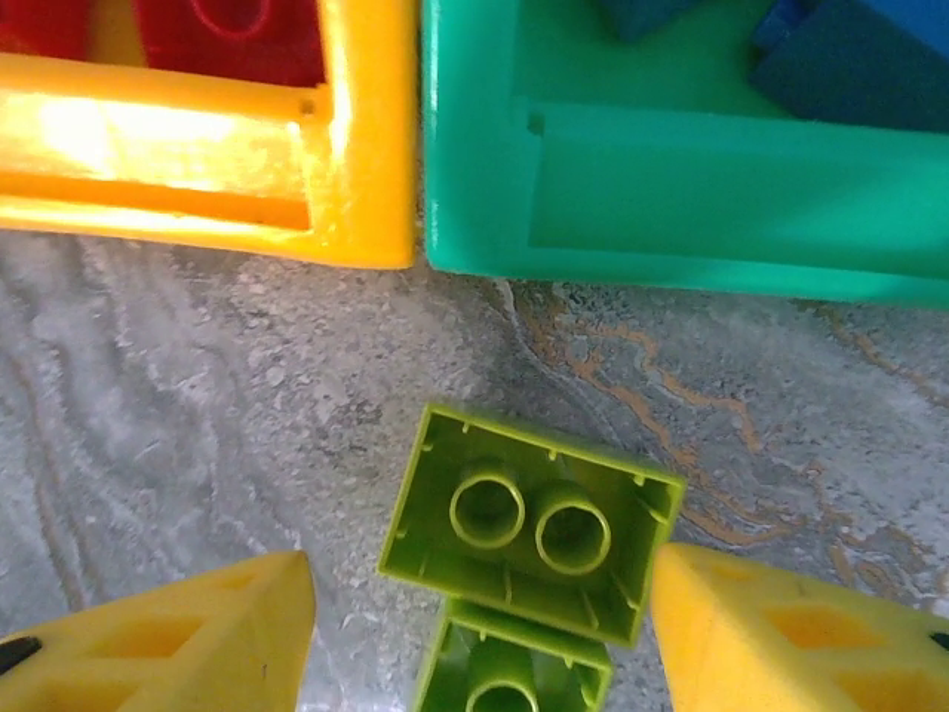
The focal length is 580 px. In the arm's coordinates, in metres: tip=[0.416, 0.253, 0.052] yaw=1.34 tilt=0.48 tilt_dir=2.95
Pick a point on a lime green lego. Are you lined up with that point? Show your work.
Lime green lego: pixel (501, 519)
Going straight down, the gripper lands at: (484, 555)
Gap right in the image ≈ 0.003 m
Gap up in the image ≈ 0.006 m
Image right, in the arm's axes = (cos(yaw), sin(yaw)) = (cos(1.34), sin(1.34)) = (0.229, 0.973)
Image up, in the arm's axes = (-sin(yaw), cos(yaw)) = (-0.973, 0.229)
Move = gap right × image right + gap up × image up = 0.003 × (0.229, 0.973) + 0.006 × (-0.973, 0.229) = (-0.005, 0.004) m
New position = tip + move = (0.416, 0.253) + (-0.005, 0.004) = (0.411, 0.257) m
Distance to move = √((-0.005)² + 0.004²) = 0.006 m
Lined up (within 0.02 m)? 0.006 < 0.02, so yes
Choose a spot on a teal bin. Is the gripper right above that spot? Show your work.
Teal bin: pixel (590, 156)
Going straight down, the gripper lands at: (484, 555)
Gap right in the image ≈ 0.015 m
Gap up in the image ≈ 0.061 m
Image right, in the arm's axes = (cos(yaw), sin(yaw)) = (cos(1.34), sin(1.34)) = (0.229, 0.973)
Image up, in the arm's axes = (-sin(yaw), cos(yaw)) = (-0.973, 0.229)
Move = gap right × image right + gap up × image up = 0.015 × (0.229, 0.973) + 0.061 × (-0.973, 0.229) = (-0.056, 0.029) m
New position = tip + move = (0.416, 0.253) + (-0.056, 0.029) = (0.360, 0.282) m
Distance to move = √((-0.056)² + 0.029²) = 0.063 m
Lined up (within 0.02 m)? 0.063 ≥ 0.02, so no
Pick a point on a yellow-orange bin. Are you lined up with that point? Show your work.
Yellow-orange bin: pixel (123, 149)
Going straight down, the gripper lands at: (484, 555)
Gap right in the image ≈ -0.050 m
Gap up in the image ≈ 0.065 m
Image right, in the arm's axes = (cos(yaw), sin(yaw)) = (cos(1.34), sin(1.34)) = (0.229, 0.973)
Image up, in the arm's axes = (-sin(yaw), cos(yaw)) = (-0.973, 0.229)
Move = gap right × image right + gap up × image up = -0.050 × (0.229, 0.973) + 0.065 × (-0.973, 0.229) = (-0.075, -0.034) m
New position = tip + move = (0.416, 0.253) + (-0.075, -0.034) = (0.341, 0.219) m
Distance to move = √((-0.075)² + (-0.034)²) = 0.082 m
Lined up (within 0.02 m)? 0.082 ≥ 0.02, so no
